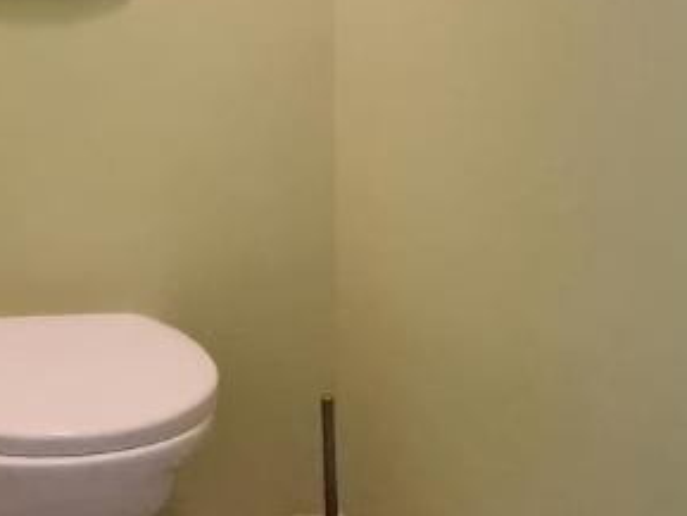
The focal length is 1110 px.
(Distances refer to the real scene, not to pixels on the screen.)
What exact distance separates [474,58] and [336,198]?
611mm

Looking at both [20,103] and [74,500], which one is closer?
[74,500]

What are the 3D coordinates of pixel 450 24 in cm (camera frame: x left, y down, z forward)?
(-12, -27, 129)

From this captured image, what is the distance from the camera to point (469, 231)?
126 centimetres

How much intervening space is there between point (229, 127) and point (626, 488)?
0.96 meters

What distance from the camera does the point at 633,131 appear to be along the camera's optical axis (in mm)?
917

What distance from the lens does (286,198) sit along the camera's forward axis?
179 cm

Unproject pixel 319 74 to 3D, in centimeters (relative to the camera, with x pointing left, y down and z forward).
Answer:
(4, -29, 177)

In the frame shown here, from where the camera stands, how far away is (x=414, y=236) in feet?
4.73

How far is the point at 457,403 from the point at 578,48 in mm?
482

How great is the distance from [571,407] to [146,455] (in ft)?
1.53

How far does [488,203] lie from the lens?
1197 mm

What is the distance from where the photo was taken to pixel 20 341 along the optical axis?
1.50 metres

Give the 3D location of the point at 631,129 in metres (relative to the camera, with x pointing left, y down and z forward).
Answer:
(-0.22, -0.10, 0.92)

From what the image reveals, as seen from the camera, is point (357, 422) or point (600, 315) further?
point (357, 422)

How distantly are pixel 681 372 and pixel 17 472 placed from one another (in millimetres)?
692

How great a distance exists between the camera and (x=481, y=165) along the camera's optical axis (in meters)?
1.22

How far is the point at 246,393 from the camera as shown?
1834mm

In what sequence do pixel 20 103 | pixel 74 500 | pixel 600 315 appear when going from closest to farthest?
pixel 600 315
pixel 74 500
pixel 20 103

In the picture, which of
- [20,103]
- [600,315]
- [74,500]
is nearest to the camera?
[600,315]

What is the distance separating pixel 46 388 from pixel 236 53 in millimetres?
660

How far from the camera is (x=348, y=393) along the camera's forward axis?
1805mm
